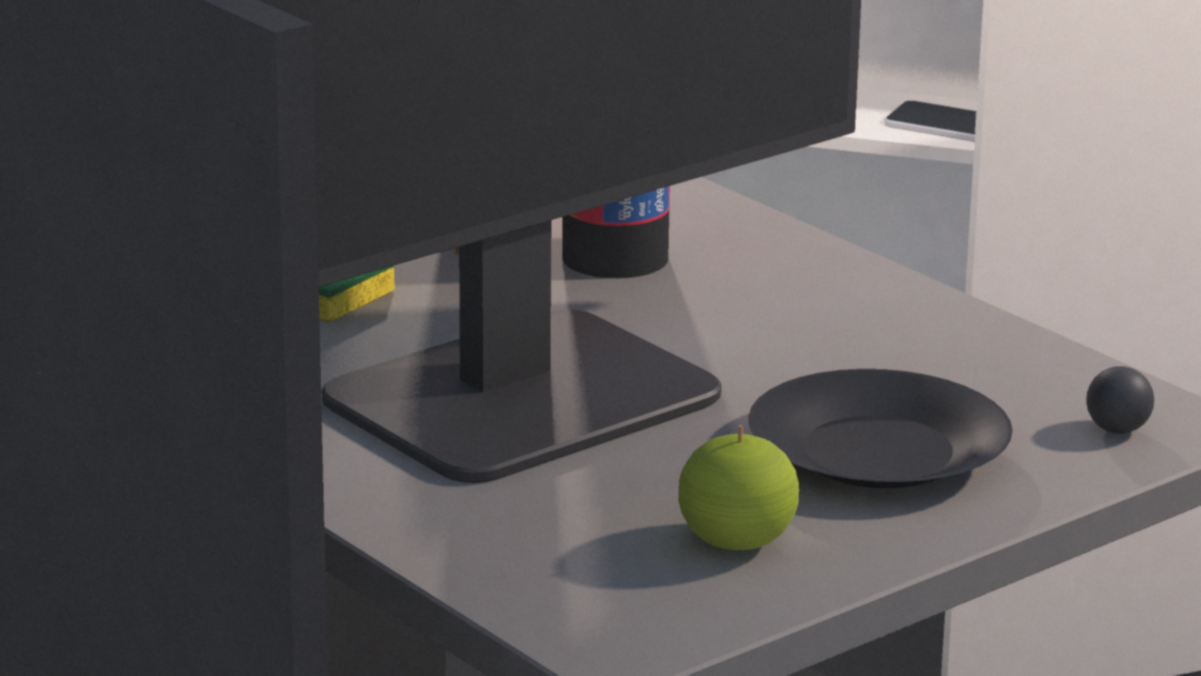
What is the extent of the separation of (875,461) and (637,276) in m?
0.332

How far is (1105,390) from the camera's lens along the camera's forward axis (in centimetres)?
205.2

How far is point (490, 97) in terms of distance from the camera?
2004mm

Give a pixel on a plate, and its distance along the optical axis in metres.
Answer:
[881, 426], 2.069 metres

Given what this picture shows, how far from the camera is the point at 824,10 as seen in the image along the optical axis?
85.27 inches

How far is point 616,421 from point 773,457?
0.603 ft

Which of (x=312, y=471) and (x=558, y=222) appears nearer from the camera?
(x=312, y=471)

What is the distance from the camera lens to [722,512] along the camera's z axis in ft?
6.186

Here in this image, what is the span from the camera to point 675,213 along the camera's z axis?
240.9 centimetres

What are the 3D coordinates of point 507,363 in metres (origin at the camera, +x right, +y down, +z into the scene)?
(-0.060, 0.017, 2.100)

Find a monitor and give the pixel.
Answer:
[527, 153]

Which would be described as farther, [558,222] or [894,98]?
[894,98]

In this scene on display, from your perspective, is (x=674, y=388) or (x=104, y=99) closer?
(x=104, y=99)

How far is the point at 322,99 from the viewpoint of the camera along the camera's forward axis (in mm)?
1922

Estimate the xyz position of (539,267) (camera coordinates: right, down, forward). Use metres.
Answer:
(-0.039, -0.045, 2.090)

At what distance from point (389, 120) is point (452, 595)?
0.295 m

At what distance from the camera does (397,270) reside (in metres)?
2.303

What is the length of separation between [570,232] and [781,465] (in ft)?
1.464

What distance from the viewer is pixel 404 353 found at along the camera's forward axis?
7.129 feet
